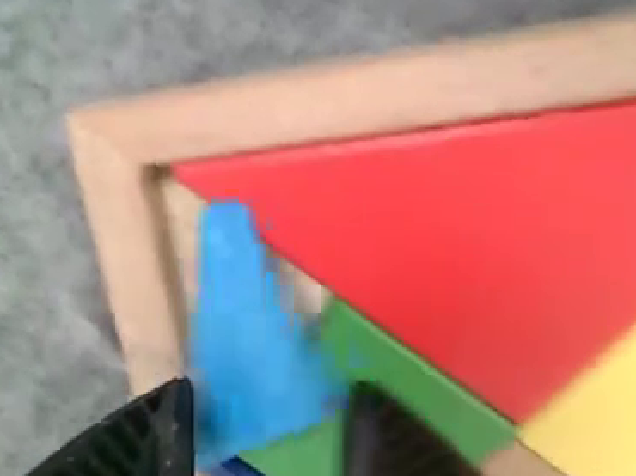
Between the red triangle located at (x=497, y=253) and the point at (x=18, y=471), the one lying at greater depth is the point at (x=18, y=471).
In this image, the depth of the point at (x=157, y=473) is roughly 4.3 inches.
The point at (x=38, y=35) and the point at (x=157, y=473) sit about 2.8 inches from each other.
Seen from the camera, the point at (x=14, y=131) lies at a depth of 5.0 inches.
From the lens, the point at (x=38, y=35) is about 4.8 inches away.
